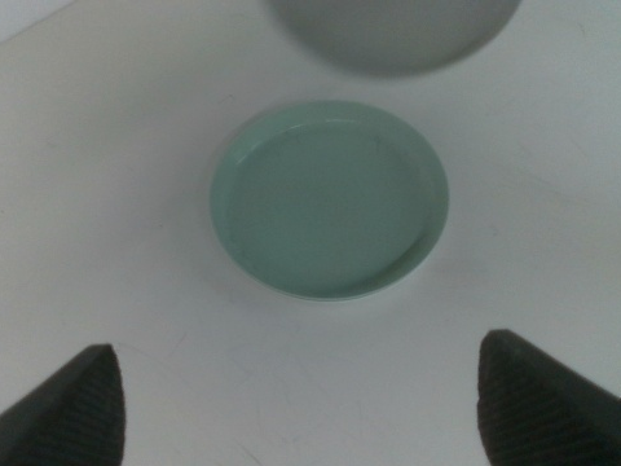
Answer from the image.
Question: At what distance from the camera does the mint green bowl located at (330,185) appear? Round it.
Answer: 49 cm

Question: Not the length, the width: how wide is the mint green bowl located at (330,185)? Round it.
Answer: 19 cm

